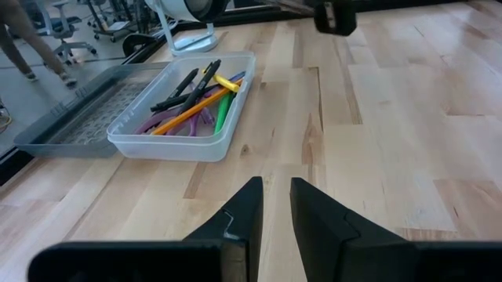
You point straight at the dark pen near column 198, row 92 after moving 3.2 inches to the left and 0.2 inches up.
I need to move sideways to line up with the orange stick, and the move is 3.1 inches to the left.
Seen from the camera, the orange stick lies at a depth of 12.1 inches.
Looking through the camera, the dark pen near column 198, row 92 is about 12.9 inches away.
